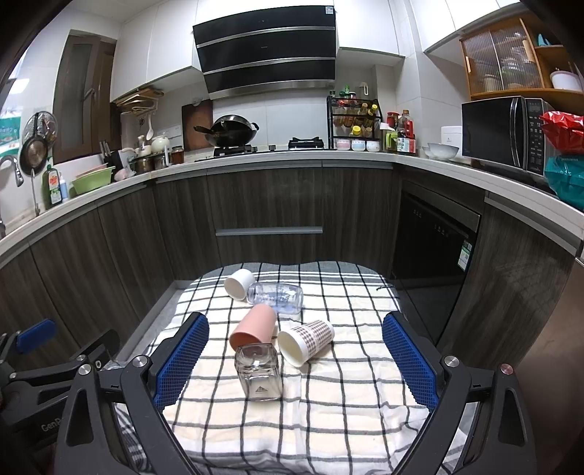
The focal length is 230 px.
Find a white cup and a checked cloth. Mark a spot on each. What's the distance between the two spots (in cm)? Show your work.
White cup: at (238, 282), depth ≈ 54.5 cm
Checked cloth: at (347, 414), depth ≈ 28.1 cm
Offset in the image plane ≈ 28.7 cm
Depth offset = 54.5 − 28.1 = 26.4 cm
Straight-line distance = √(offset in the image plane² + depth offset²) = √(28.7² + 26.4²) = 39.0 cm
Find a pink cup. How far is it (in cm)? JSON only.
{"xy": [256, 327], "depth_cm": 39.1}
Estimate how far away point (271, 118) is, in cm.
142.4
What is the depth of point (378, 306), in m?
0.520
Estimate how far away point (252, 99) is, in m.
1.358
